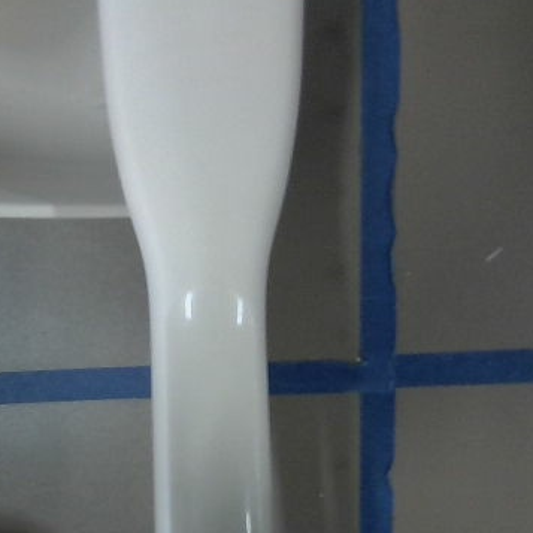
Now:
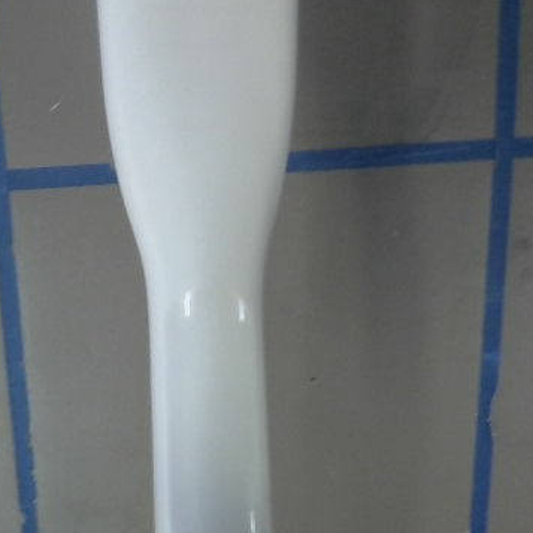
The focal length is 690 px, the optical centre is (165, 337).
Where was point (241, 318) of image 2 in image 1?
moved
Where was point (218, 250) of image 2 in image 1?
moved
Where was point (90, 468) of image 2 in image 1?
out of view
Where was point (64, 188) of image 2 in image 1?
[494, 383]
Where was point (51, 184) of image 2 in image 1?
[472, 375]
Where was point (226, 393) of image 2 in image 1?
moved
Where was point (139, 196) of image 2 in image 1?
moved
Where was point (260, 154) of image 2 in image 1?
moved
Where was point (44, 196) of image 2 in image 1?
[456, 394]
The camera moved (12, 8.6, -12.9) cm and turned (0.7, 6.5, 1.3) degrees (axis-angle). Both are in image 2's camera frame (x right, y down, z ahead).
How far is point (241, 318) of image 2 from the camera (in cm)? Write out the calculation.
Match in image 1: it moved, so can't triangulate
Depth by eye ≈ 13.8 cm
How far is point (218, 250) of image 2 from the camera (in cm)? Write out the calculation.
Match in image 1: it moved, so can't triangulate
Depth by eye ≈ 13.7 cm
